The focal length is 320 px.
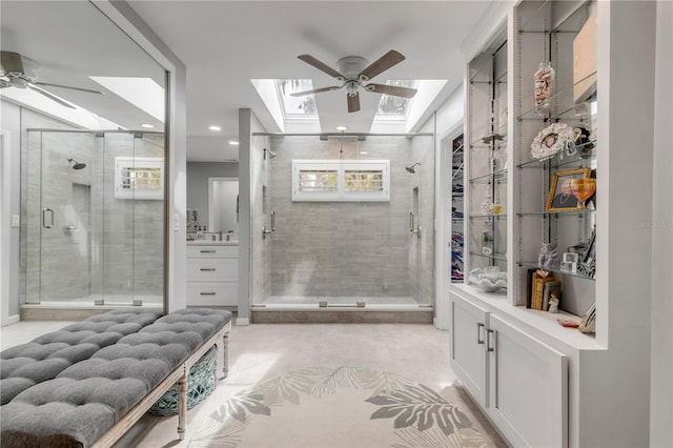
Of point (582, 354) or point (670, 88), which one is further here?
point (582, 354)

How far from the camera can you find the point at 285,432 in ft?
6.08

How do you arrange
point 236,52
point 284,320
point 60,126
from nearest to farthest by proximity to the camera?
point 60,126 → point 236,52 → point 284,320

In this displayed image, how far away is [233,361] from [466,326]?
1.94 meters

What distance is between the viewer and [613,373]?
1194 millimetres

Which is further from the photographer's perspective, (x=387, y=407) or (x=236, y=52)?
(x=236, y=52)

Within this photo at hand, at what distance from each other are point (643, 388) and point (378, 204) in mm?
3355

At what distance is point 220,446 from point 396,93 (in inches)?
112

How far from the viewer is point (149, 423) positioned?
6.36 feet

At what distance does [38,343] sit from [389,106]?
4.30 m

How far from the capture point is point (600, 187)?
1253 millimetres

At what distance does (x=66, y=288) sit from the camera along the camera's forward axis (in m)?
1.77

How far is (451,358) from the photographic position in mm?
2404

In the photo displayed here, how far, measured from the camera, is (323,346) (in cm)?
318

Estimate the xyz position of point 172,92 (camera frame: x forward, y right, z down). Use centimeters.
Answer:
(263, -133, -107)

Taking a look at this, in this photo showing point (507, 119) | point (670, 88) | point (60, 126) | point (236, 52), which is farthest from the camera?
point (236, 52)

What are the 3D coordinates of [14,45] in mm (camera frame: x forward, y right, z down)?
(1430, -1420, -785)

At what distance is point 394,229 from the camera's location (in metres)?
4.37

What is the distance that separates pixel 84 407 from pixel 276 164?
3.51 m

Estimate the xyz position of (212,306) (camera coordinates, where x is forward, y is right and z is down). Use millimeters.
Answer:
(4422, -1683, 1125)

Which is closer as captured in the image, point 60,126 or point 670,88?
point 670,88

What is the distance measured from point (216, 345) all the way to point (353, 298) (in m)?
2.17

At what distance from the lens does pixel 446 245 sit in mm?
3717
